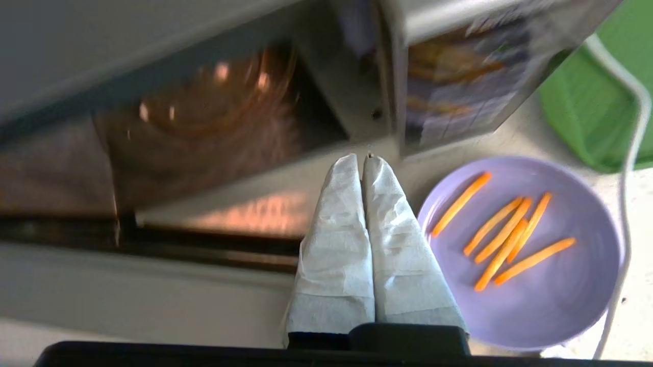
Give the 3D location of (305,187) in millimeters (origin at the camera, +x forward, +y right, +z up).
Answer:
(389, -26, -4)

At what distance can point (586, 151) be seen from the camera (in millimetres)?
329

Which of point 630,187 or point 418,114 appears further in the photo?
point 630,187

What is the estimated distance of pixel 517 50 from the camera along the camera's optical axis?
0.570 feet

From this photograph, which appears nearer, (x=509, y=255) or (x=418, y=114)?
(x=418, y=114)

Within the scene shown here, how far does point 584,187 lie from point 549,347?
0.16 meters

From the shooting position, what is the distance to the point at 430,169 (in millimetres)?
362

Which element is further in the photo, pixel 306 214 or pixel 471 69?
pixel 306 214

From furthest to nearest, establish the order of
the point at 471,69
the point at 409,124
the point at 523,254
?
the point at 523,254 → the point at 409,124 → the point at 471,69

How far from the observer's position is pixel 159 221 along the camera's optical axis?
42.9 cm

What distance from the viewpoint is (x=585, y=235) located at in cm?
32.3

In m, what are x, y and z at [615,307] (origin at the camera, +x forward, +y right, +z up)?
(0.322, 0.283, -0.122)

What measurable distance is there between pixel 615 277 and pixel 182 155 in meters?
0.46

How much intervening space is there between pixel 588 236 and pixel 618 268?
1.43 inches

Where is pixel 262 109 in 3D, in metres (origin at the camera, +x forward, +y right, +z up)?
(0.361, -0.072, 0.082)

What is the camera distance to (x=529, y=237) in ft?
1.12

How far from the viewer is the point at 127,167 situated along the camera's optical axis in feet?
1.27

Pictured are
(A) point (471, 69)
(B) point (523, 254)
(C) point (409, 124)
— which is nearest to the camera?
(A) point (471, 69)

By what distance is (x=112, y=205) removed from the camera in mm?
401

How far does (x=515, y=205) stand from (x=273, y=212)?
10.57 inches

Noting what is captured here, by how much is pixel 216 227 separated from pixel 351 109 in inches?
9.68

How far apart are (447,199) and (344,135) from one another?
0.425 feet

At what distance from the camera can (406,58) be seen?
153 millimetres
